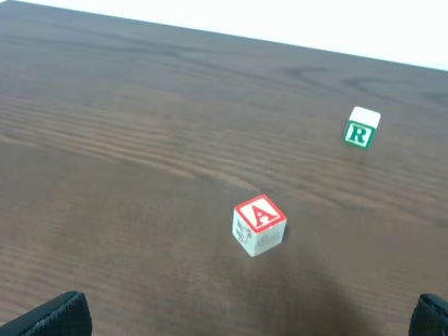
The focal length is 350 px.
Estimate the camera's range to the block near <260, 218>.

0.262 metres

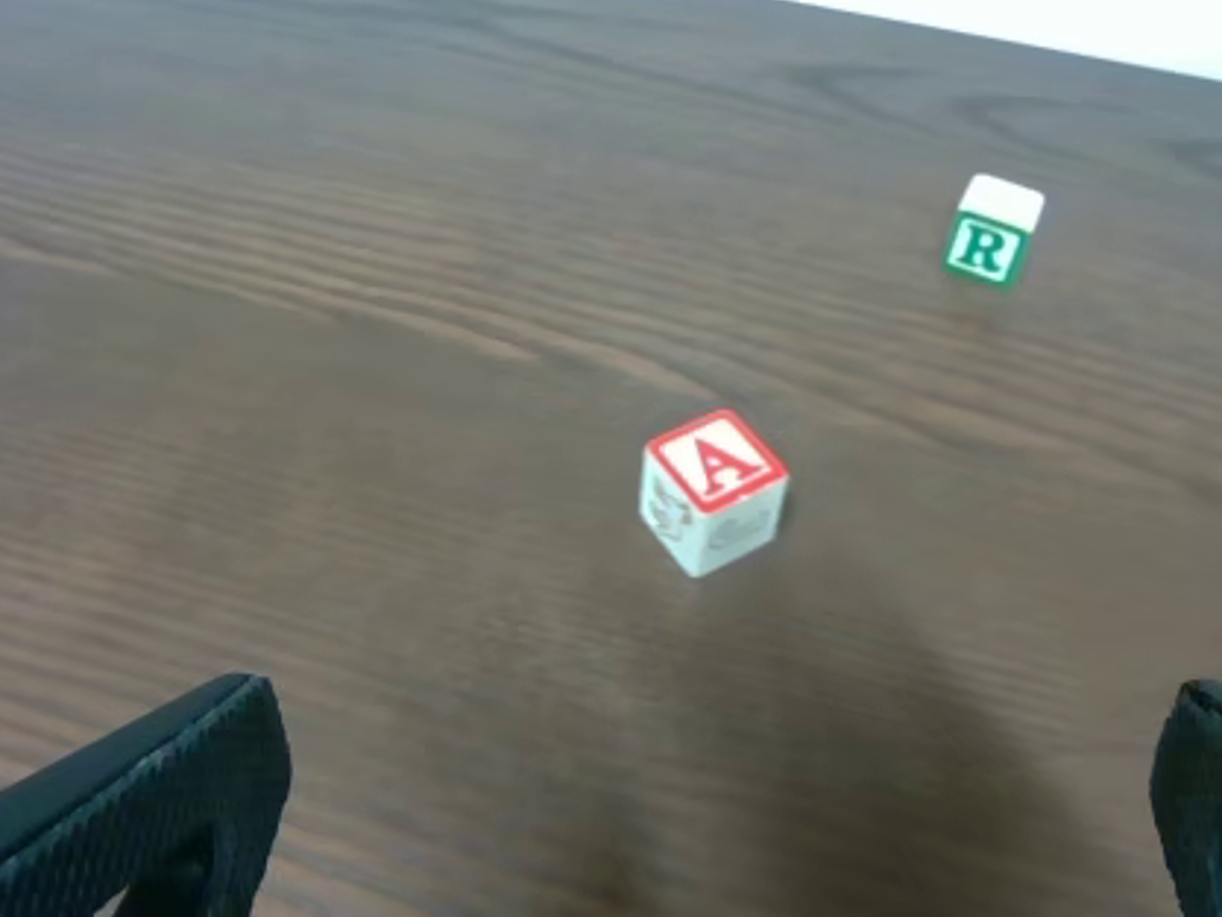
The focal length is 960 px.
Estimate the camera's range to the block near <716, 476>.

0.262 metres

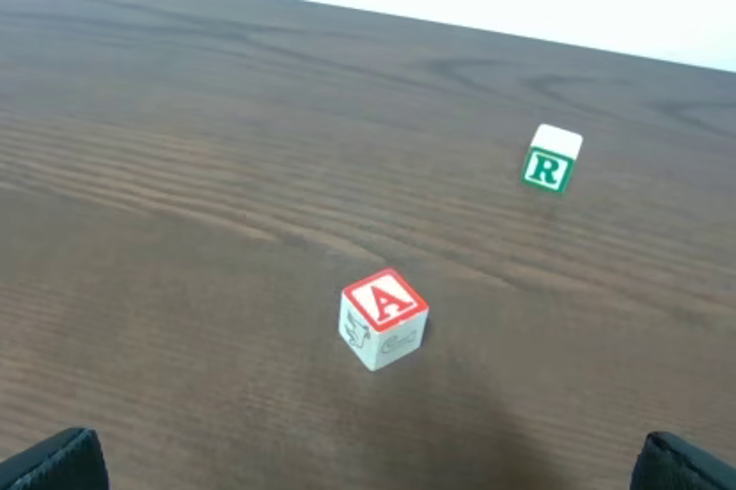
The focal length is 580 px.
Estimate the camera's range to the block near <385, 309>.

0.261 metres

